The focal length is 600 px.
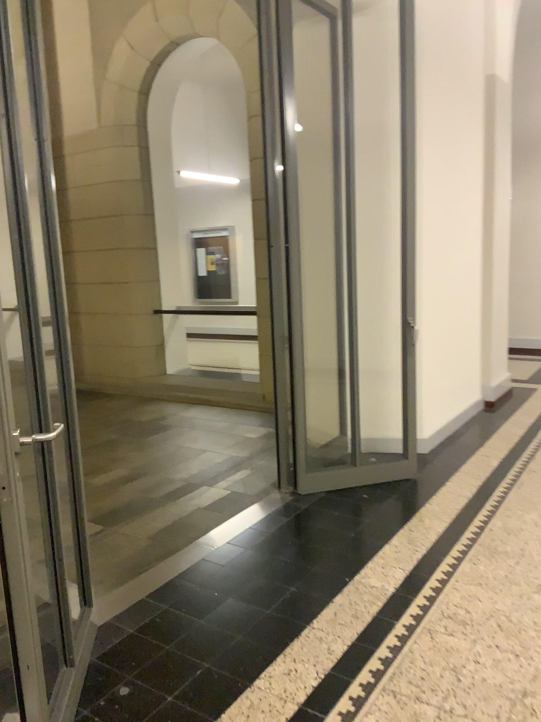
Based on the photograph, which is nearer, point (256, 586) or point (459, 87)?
point (256, 586)

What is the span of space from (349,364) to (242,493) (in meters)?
1.28

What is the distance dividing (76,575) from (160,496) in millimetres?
1660

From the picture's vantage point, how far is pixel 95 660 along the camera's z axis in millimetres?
2258

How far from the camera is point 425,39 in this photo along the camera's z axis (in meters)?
4.20

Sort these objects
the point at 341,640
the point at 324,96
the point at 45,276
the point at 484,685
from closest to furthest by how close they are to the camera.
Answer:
the point at 45,276 < the point at 484,685 < the point at 341,640 < the point at 324,96

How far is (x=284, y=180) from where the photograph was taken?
3.44 m

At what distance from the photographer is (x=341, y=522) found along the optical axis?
11.0ft

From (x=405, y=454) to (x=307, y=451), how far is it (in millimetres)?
690

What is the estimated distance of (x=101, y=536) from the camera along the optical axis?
3291 mm

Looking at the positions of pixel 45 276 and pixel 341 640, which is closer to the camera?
pixel 45 276

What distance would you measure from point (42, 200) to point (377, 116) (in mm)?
3001

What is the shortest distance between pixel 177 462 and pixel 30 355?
8.89 feet

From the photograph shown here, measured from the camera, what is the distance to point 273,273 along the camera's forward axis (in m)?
3.61

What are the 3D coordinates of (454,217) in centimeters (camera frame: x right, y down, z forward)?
(144, -106, 470)

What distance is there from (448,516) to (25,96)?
9.50 ft

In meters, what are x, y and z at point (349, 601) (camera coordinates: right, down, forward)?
(0.35, 1.07, 2.59)

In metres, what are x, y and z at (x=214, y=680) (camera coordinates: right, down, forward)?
(-0.20, 1.16, 2.14)

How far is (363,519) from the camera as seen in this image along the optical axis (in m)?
3.39

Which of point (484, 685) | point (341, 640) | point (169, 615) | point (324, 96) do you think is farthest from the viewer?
point (324, 96)

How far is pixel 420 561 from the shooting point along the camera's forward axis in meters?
2.90

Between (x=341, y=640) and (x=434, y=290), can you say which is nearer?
(x=341, y=640)

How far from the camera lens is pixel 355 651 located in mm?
2256
